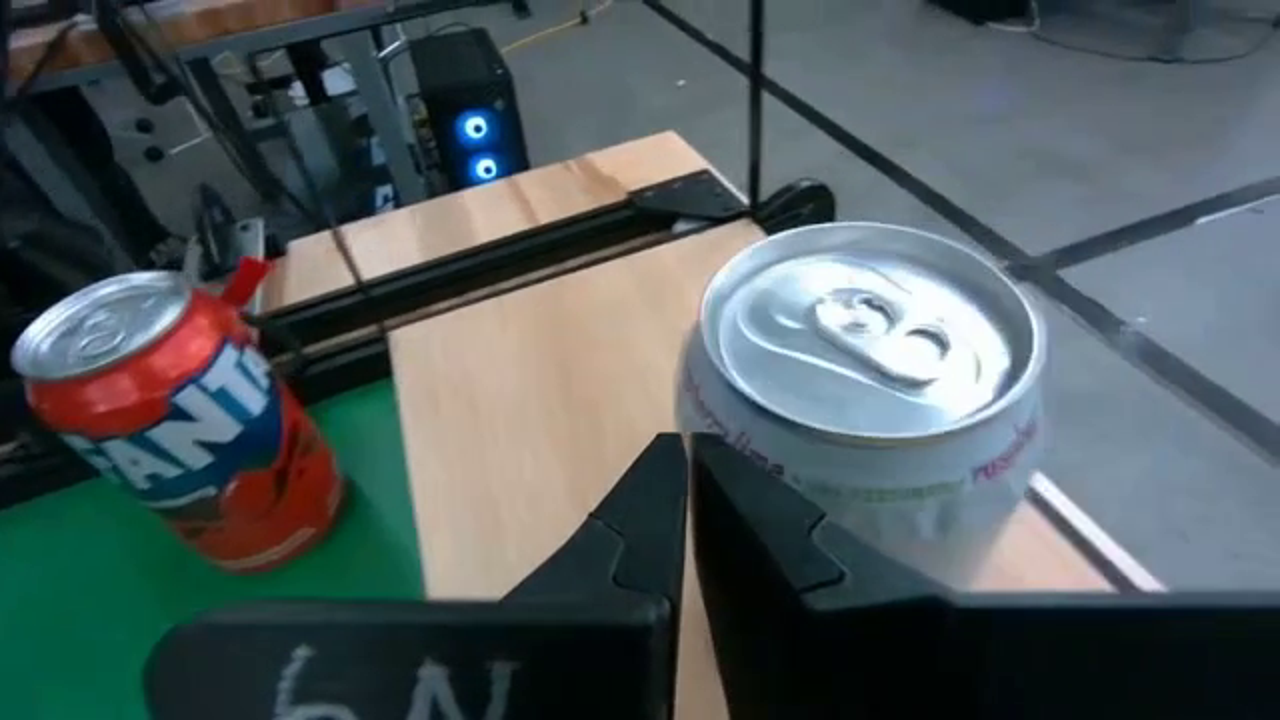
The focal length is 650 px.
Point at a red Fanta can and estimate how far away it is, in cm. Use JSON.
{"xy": [173, 419], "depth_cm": 21.2}
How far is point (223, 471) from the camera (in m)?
0.232
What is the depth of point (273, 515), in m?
0.255
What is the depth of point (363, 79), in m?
1.215
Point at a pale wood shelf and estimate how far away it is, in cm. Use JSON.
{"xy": [519, 319], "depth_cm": 30.9}
